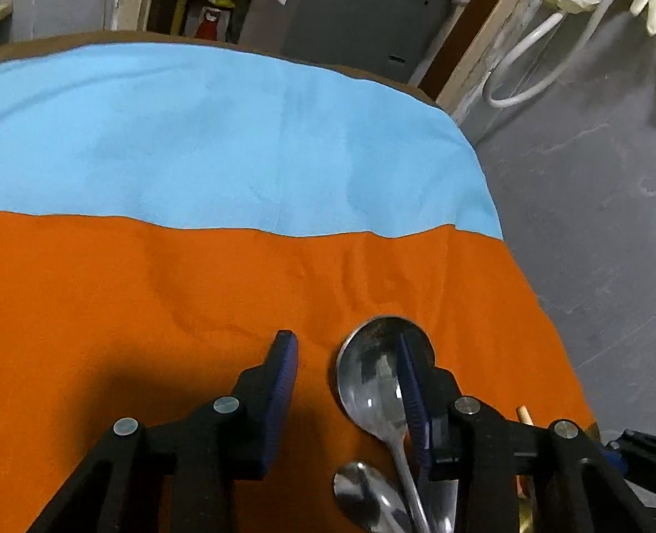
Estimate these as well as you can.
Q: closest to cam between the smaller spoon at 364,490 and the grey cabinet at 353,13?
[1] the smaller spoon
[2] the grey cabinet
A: 1
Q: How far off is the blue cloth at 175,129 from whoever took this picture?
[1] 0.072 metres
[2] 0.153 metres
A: 2
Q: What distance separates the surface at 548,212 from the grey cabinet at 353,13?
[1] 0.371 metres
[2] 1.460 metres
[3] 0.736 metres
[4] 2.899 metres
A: 3
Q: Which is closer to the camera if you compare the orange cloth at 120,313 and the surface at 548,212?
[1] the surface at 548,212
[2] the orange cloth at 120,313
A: 2
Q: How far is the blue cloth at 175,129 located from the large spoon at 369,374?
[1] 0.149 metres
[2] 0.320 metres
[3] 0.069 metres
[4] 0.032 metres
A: 1
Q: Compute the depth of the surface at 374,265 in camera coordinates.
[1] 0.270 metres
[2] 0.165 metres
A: 2
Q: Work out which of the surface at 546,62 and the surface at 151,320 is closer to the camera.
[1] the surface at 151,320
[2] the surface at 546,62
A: 1
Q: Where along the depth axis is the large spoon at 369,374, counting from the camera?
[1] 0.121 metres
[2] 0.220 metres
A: 1
